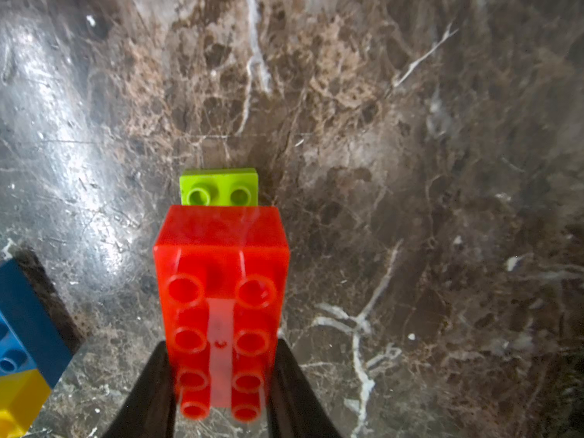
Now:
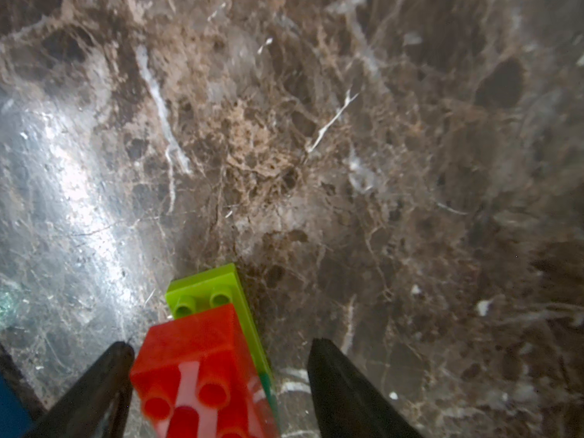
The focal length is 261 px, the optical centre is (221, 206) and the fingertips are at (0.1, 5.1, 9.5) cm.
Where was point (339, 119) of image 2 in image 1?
[433, 54]
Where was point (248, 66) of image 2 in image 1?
out of view
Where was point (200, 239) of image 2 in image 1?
[264, 166]
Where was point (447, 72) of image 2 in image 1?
[551, 19]
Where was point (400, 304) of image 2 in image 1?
[440, 252]
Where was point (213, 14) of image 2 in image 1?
out of view
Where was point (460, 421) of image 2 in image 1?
[462, 363]
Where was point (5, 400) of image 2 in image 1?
[34, 312]
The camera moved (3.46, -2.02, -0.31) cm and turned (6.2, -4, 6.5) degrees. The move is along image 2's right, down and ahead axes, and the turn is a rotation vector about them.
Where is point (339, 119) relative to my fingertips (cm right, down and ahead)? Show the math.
Same point in image 1: (433, 54)
Lens distortion: small
With the camera's turn undone = (433, 54) rotated by (-6.2, 4, -6.5) degrees = (433, 59)
Parallax in x = 433 - 339 = 94 px
Pixels from centre = 433 - 221 = 212 px
Depth = (focal length · move right - pixels from centre · move ahead) / parallax = (261 · 3.46 - 212 · (-0.31)) / 94 = (903.06 - (-65.72)) / 94 = 968.78 / 94 = 10.3 cm
Right of the camera ≈ 4.7 cm
Down from the camera ≈ -3.2 cm
Offset = (right, down, depth) - fingertips = (4.7, -3.2, 10.3) - (0.1, 5.1, 9.5) = (4.6, -8.3, 0.8) cm
If I closed now, would that point be between the fingertips? no
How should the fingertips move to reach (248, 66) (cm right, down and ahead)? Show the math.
Same point in image 1: out of view, so can't triangulate
Depth ≈ 9.8 cm
Right of the camera ≈ 1.0 cm
Down from the camera ≈ -4.9 cm
Offset = (right, down, depth) - fingertips = (1.0, -4.9, 9.8) - (0.1, 5.1, 9.5) = (0.9, -10.0, 0.3) cm
If I closed now, would that point be between the fingertips? no
